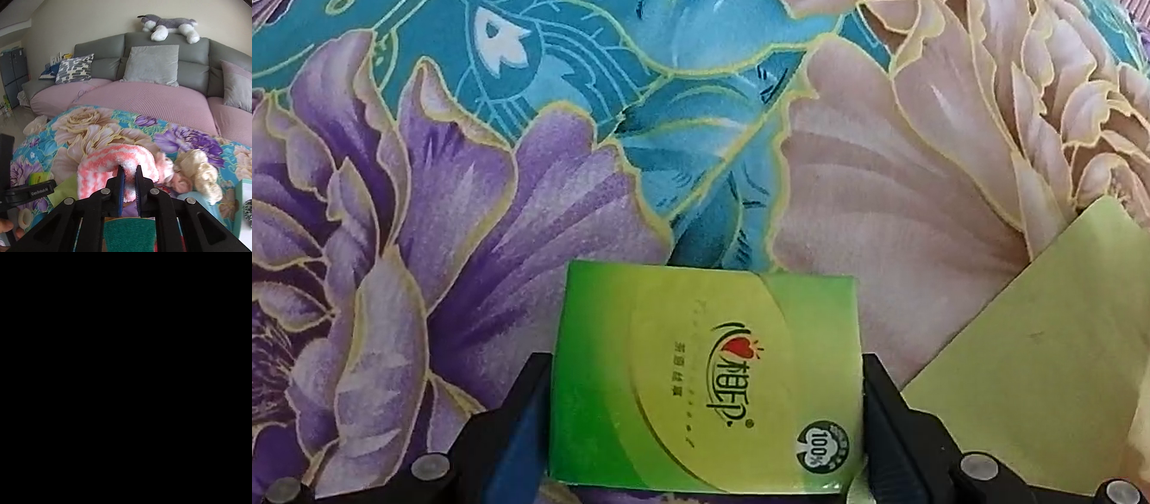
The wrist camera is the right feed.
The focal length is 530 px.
Query: How wide is the green tissue pack located at (703, 378) where the fingers would close on it? Answer in a sentence.
Result: That'd be about 2.5 inches.
Query: Tell me how far it is between the floral blanket located at (444, 50) and the green tissue pack located at (703, 378). Tell me briefly.
Result: 5.0 inches
Query: Of the green tissue pack located at (703, 378) and the floral blanket located at (444, 50), which one is farther from the camera? Tell me briefly.
Result: The floral blanket, by depth.
